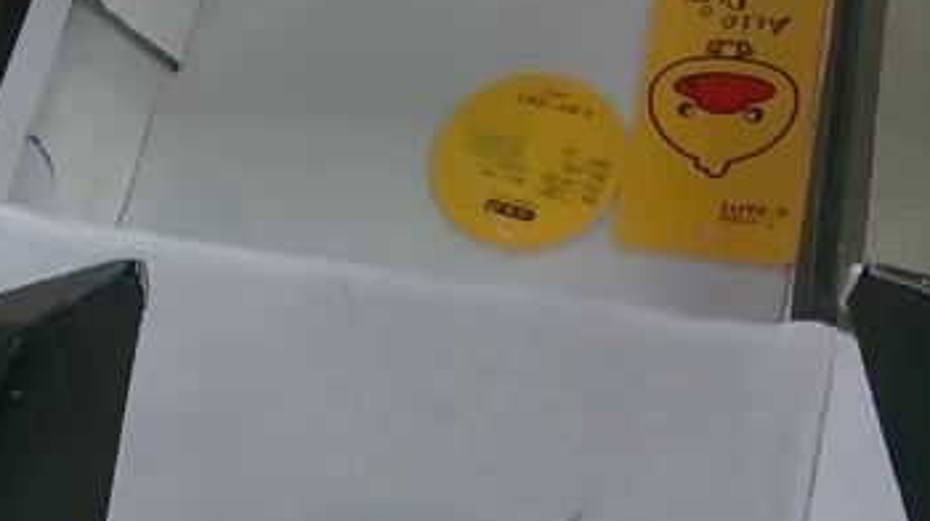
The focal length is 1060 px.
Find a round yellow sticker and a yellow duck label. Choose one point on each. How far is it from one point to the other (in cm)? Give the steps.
Round yellow sticker: at (532, 160), depth: about 23.9 cm
Yellow duck label: at (724, 112), depth: about 23.1 cm
Difference across the image: about 4.2 cm
Depth difference = 23.9 - 23.1 = 0.8 cm
Distance = sqrt(difference across the image^2 + depth difference^2) = sqrt(4.2^2 + 0.8^2) = 4.3 cm
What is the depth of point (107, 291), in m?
0.092
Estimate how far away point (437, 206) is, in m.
0.241
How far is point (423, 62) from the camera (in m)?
0.255
